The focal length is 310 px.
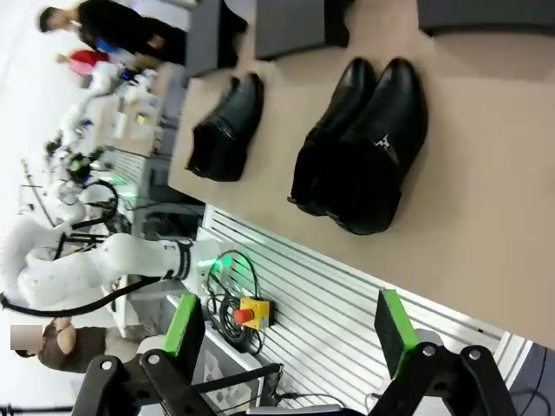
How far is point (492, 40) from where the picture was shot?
323mm

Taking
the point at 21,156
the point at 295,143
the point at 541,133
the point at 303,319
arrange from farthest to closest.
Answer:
the point at 21,156 > the point at 303,319 > the point at 295,143 > the point at 541,133

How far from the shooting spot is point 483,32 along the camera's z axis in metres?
0.332

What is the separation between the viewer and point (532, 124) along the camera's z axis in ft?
0.954

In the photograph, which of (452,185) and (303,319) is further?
(303,319)

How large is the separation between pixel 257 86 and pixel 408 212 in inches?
18.21

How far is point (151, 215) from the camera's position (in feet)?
7.843

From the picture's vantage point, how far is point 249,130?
70.2cm

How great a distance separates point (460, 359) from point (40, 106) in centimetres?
518.1

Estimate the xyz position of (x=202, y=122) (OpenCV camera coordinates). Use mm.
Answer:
(-181, -219, 717)

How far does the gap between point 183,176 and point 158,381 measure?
96.0 centimetres

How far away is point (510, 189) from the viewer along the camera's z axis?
1.036 ft

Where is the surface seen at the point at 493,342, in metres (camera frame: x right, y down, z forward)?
(0.362, 0.216, 0.408)

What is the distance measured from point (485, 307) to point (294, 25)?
22.69 inches

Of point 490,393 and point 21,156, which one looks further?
point 21,156

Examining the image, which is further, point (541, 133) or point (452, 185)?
point (452, 185)

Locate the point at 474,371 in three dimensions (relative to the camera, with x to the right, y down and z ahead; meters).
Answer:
(0.063, 0.050, 0.077)

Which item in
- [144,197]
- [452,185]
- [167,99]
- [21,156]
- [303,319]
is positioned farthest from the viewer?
[21,156]

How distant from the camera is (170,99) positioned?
1728 mm

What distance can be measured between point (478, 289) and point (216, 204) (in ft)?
2.107

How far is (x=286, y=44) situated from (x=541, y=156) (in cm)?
49.0

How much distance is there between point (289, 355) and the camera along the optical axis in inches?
29.85

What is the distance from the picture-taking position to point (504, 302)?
308 mm
